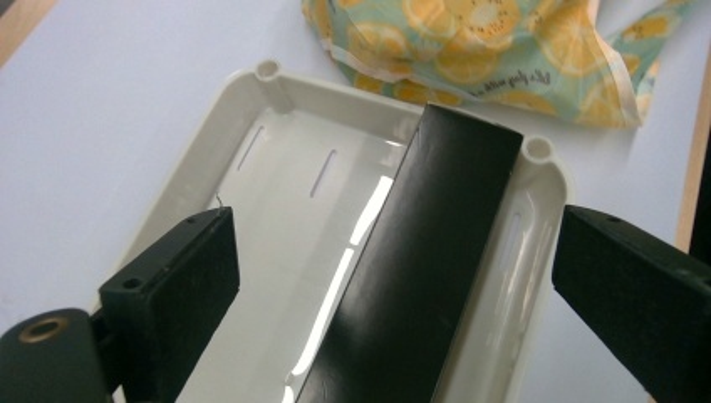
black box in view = true
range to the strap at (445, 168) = not found
